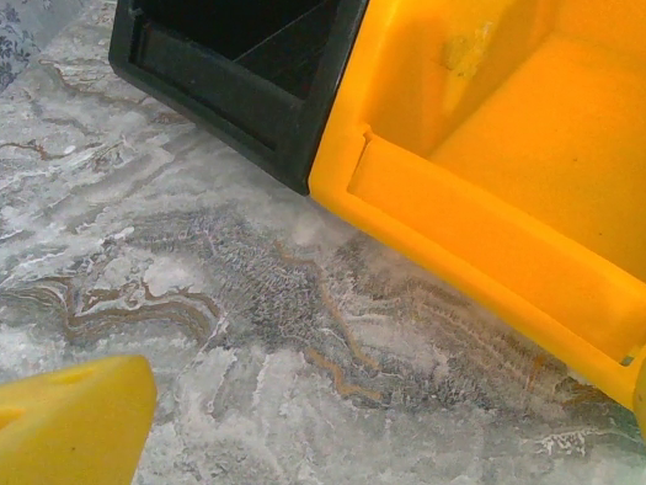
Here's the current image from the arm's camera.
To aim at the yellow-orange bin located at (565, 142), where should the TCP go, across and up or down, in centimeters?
7.4 cm right and 0.6 cm up, then it's aligned.
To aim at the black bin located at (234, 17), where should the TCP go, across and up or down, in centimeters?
7.9 cm left and 5.2 cm up, then it's aligned.
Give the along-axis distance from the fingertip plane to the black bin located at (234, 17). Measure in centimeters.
That'd be 18.4 cm.
